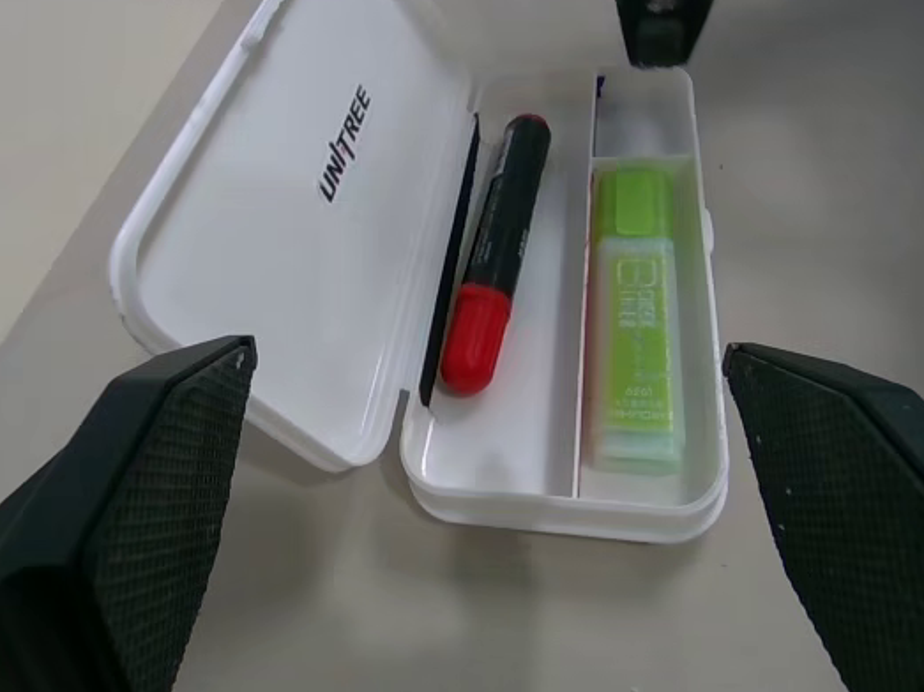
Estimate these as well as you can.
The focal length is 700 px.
gripper aperture needed for the red marker at 492,267?
(A) 0.181 m
(B) 0.037 m
(C) 0.082 m
(D) 0.017 m
Answer: D
How far would I have to move to get from the red marker at 492,267 to the light green marker at 636,315 in a straight line?
(A) 0.028 m
(B) 0.048 m
Answer: B
What is the distance between the camera and the light green marker at 636,315?
(A) 0.215 m
(B) 0.397 m
Answer: A
